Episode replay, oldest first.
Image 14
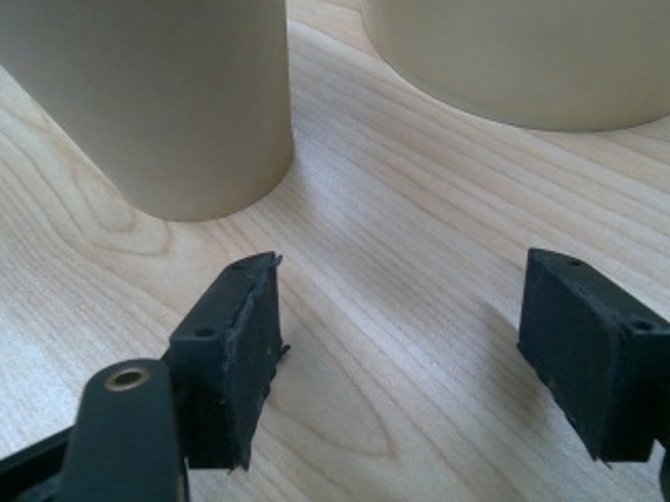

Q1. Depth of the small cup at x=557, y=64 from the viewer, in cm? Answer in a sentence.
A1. It's 12.0 cm away.

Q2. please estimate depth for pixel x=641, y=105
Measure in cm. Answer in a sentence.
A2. Its depth is about 13.1 cm.

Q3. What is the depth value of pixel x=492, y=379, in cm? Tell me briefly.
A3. Maybe 10.1 cm.

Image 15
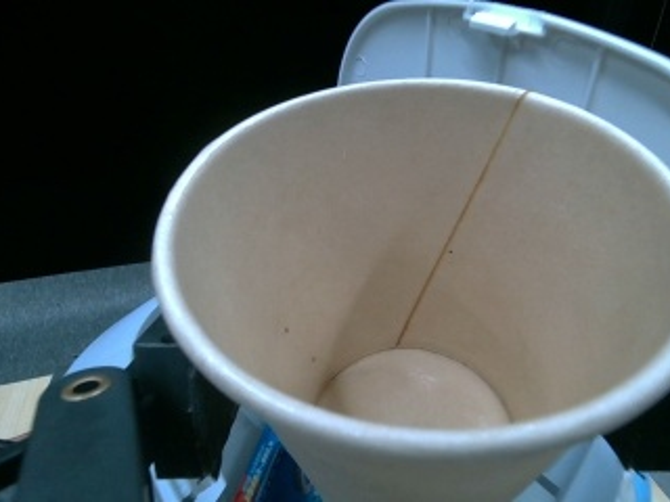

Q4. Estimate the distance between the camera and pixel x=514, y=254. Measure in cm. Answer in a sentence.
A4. It's roughly 11.3 cm from the lens.

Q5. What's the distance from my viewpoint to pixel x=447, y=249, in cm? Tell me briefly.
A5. Close to 13.3 cm.

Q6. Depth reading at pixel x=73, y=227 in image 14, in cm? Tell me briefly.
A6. About 12.9 cm.

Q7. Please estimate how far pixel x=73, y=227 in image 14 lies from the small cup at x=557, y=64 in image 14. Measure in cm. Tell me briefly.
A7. Around 14.0 cm.

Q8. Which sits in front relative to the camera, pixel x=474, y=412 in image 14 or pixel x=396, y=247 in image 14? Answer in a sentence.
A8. It looks like pixel x=474, y=412 in image 14 is nearer.

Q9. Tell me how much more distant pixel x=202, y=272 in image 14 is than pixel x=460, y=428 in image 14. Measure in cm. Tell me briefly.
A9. Close to 2.3 cm.

